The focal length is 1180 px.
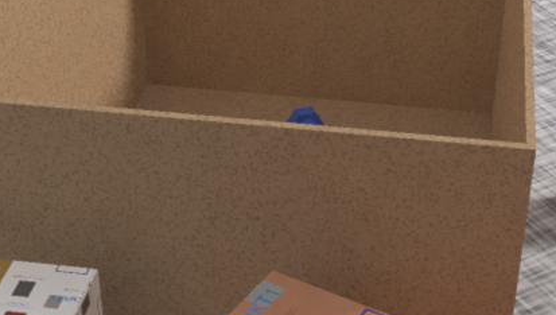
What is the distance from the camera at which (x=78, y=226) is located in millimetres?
589

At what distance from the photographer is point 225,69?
3.237 feet

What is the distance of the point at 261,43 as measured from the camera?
968mm

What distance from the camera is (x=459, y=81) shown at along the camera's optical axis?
0.955 metres

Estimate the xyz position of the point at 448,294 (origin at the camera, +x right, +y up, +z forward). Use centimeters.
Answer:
(8.4, -6.7, 57.3)

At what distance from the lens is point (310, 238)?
1.867ft

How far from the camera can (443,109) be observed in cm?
97.2

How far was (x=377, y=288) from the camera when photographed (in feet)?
1.899

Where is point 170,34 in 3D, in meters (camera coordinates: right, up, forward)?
(-0.088, 0.101, 0.978)

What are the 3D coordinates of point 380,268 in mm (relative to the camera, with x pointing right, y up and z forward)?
(50, -54, 572)

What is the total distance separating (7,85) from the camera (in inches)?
27.33

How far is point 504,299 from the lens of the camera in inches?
22.43
